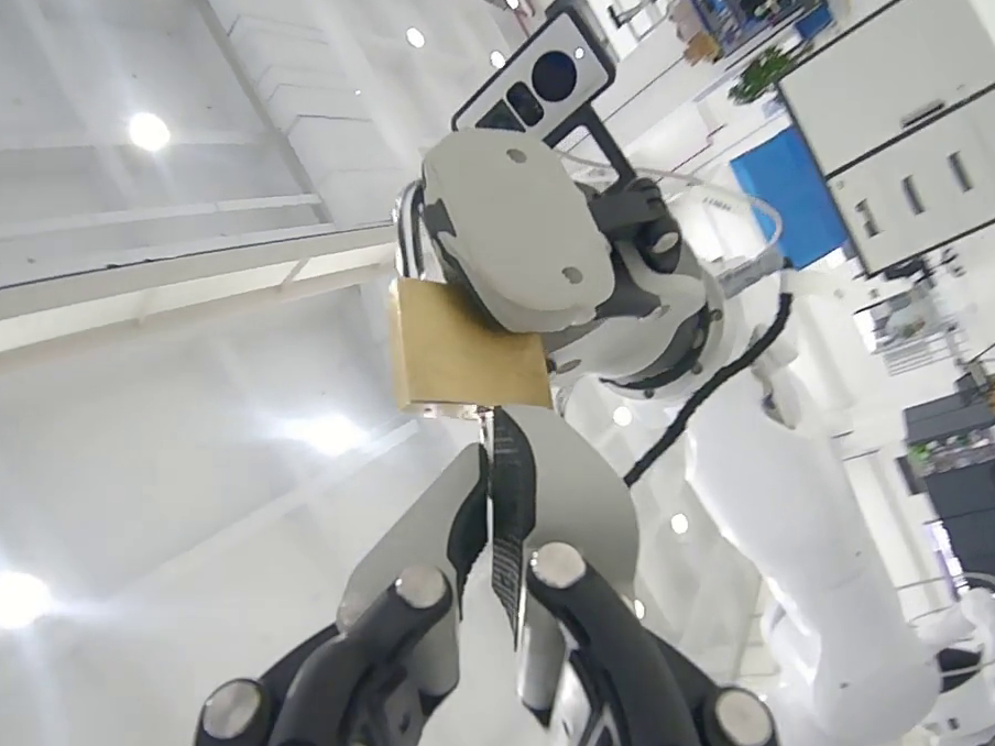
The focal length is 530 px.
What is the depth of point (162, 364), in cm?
271.7
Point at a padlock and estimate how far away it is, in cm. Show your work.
Location: (466, 355)
Edges: (390, 348), (540, 342)
Apparent size = √((540 − 390)² + (348 − 342)²) = 150 px
Physical size ≈ 3.9 cm
Depth = focal length × physical size ÷ apparent size = 530 × 3.9 ÷ 150 = 13.8 cm
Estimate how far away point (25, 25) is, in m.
2.527
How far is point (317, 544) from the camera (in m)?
3.177
